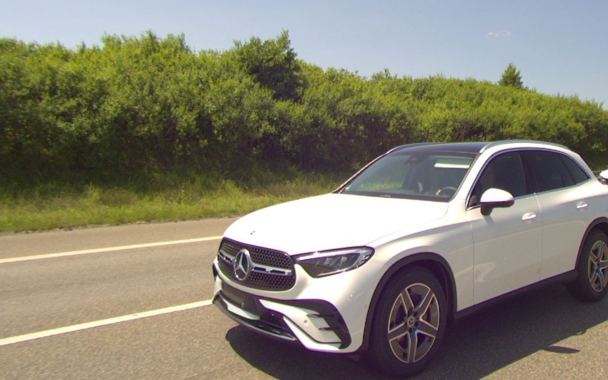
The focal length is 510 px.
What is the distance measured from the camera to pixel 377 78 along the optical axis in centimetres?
4178

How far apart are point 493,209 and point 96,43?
2553cm

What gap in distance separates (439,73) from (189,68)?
84.5 feet

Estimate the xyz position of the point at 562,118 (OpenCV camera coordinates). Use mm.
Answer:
(20262, -5358, 38524)

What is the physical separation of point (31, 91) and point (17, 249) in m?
11.8

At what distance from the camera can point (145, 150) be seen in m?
22.6

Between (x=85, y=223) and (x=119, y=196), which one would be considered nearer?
(x=85, y=223)

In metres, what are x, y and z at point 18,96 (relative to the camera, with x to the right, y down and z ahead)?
(-9.72, -3.11, 18.37)

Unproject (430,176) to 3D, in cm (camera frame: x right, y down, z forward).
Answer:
(153, -16, 610)

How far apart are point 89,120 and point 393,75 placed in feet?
94.7

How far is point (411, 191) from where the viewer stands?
187 inches

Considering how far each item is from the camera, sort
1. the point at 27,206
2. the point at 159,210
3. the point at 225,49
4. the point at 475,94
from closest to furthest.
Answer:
the point at 159,210 < the point at 27,206 < the point at 225,49 < the point at 475,94

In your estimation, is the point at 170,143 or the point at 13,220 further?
the point at 170,143

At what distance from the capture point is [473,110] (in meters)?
35.1

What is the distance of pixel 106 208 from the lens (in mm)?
13114

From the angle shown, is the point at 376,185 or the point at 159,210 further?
the point at 159,210

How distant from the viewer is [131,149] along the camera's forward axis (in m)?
20.3

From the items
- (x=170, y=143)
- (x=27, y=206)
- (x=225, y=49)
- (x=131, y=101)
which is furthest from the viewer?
(x=225, y=49)

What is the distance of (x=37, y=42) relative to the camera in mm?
23897

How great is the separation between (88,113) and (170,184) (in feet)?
12.5

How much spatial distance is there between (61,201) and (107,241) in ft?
20.6

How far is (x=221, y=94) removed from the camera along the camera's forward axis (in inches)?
890

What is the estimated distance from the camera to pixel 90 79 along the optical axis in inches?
780
